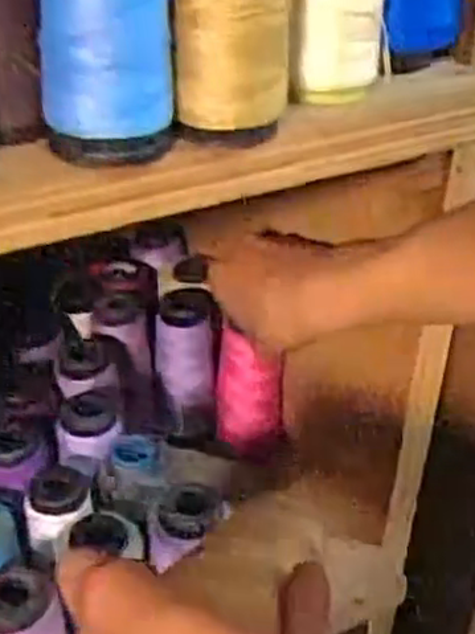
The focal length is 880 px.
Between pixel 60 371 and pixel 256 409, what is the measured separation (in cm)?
14.5

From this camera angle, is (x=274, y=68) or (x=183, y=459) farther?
(x=183, y=459)

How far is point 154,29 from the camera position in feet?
0.923

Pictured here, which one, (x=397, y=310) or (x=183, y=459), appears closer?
(x=397, y=310)

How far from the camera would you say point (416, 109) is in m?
0.364

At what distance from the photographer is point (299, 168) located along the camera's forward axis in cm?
34.2

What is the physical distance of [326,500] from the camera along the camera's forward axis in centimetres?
57.6

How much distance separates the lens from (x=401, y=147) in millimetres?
365

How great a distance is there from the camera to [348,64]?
0.348m

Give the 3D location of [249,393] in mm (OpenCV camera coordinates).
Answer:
(8, 53, 605)

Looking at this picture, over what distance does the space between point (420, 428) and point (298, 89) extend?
0.812 feet

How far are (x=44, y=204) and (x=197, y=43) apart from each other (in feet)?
0.242

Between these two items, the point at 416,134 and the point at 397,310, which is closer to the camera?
the point at 416,134

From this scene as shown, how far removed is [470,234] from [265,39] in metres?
0.141

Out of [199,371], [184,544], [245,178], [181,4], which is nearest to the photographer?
[181,4]

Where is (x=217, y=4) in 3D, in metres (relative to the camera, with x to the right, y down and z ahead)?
(-0.007, -0.100, 0.287)

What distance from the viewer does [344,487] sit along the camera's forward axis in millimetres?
577

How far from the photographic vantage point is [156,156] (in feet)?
1.004

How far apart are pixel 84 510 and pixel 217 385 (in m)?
0.199

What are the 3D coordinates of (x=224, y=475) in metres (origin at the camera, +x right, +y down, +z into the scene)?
(-0.010, 0.115, 0.634)

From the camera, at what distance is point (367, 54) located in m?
0.349

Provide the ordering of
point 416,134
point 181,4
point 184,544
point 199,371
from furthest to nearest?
point 199,371
point 184,544
point 416,134
point 181,4

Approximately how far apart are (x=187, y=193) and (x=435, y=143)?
0.117 metres
